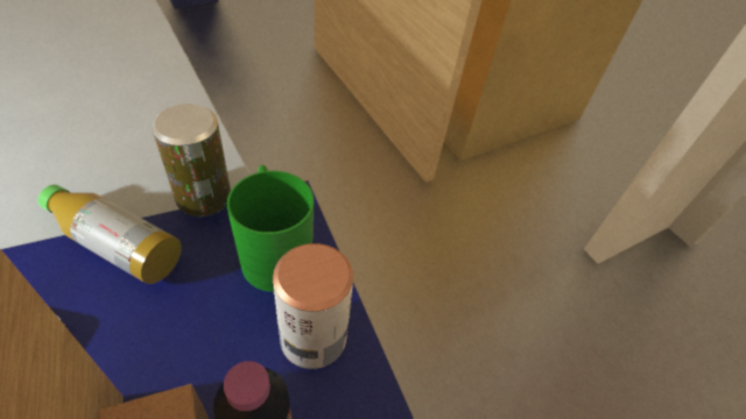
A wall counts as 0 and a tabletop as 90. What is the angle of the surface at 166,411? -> 90 deg
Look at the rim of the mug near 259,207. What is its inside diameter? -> 78 millimeters
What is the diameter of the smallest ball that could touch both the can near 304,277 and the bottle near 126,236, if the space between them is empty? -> 142 millimeters
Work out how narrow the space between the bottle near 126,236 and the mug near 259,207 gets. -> 61 millimeters
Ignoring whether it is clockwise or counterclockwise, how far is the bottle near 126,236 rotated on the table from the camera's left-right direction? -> 29 deg
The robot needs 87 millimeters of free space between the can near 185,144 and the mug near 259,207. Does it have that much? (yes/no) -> no
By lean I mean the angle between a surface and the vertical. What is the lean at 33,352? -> 0 deg
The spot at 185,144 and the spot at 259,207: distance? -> 98 millimeters
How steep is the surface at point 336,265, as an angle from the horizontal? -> 0 deg
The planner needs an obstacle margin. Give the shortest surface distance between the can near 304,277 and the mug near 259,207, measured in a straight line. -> 29 millimeters
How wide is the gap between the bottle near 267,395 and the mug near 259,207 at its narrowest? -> 117 millimeters
